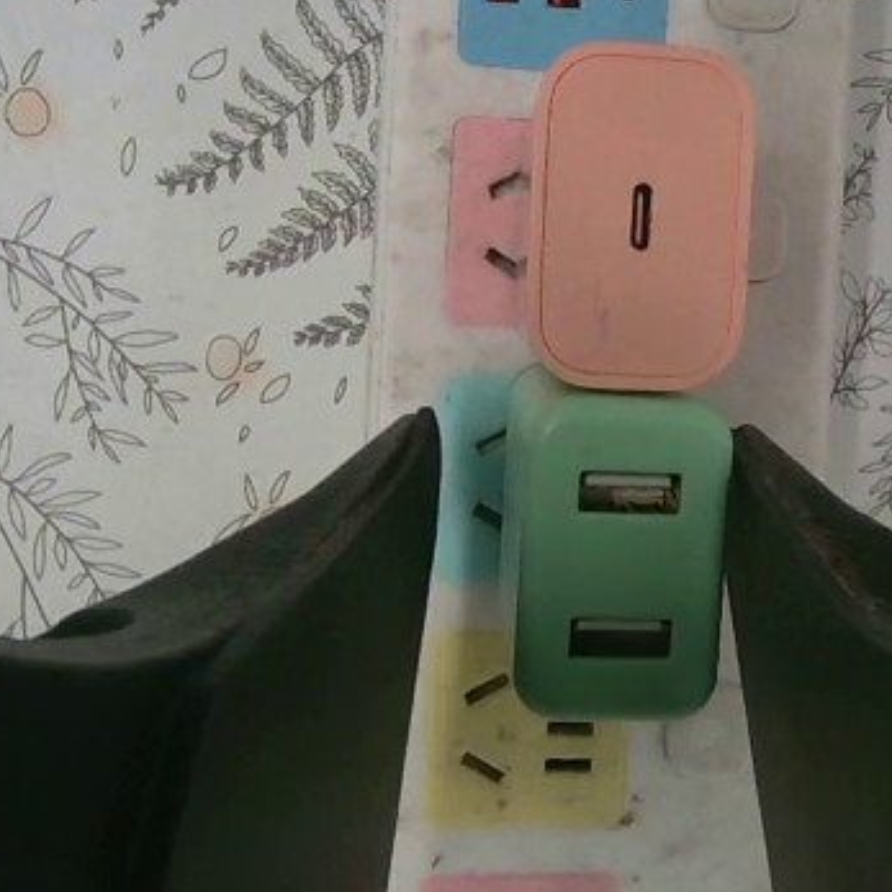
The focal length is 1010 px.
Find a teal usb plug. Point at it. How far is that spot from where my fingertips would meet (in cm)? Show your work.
Where the fingertips would meet: at (576, 445), depth ≈ 14.9 cm
Teal usb plug: at (615, 479), depth ≈ 12.2 cm
Forward = object depth − fingertip depth = 12.2 − 14.9 = -2.7 cm
Right of the fingertips ≈ 0.5 cm
Down from the fingertips ≈ 0.1 cm
Distance = √(forward² + right² + down²) = √((-2.7)² + 0.5² + 0.1²) = 2.7 cm
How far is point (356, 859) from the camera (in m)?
0.098
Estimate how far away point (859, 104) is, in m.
0.201
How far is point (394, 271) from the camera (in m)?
0.162
